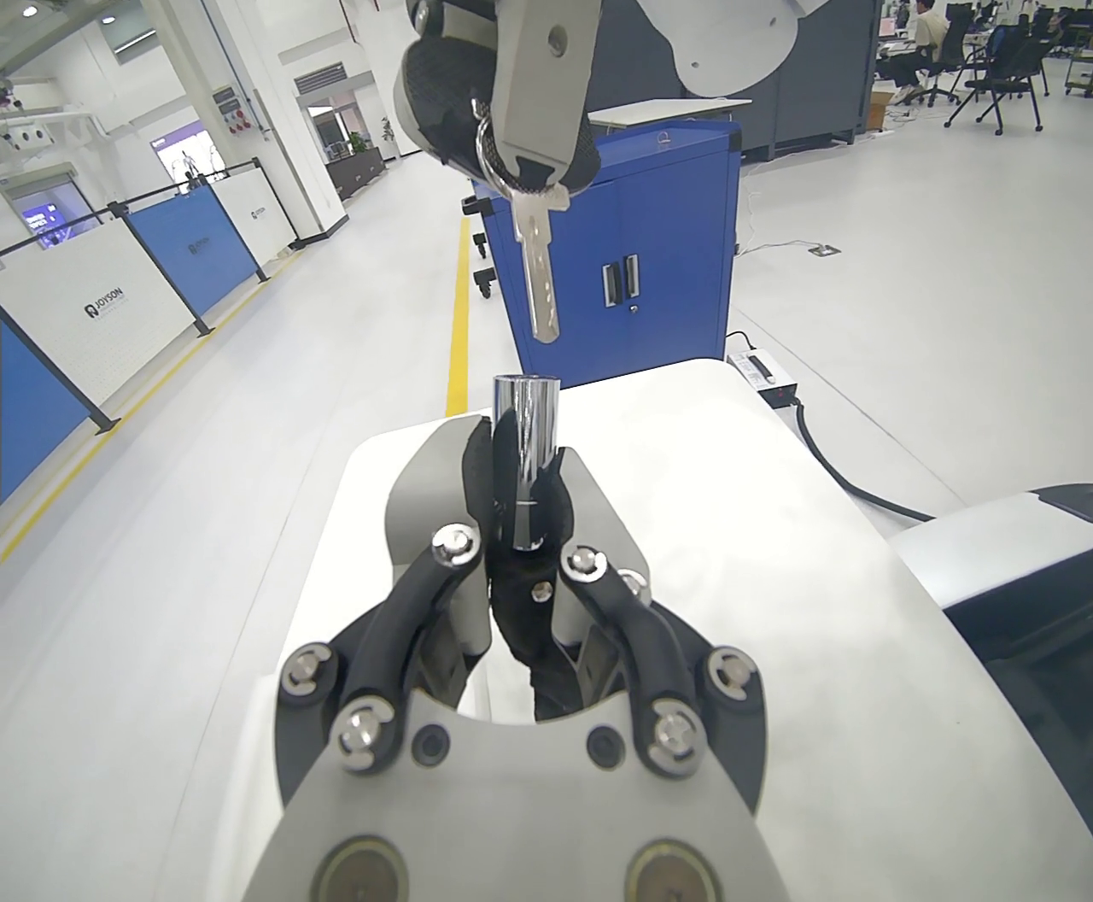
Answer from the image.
Does the chrome cylinder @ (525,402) exceed the width that fits between gripper fingers opened to 4 centimeters?
nope
To place the silver key at the chrome cylinder, would a person move it down or up in the picture?
down
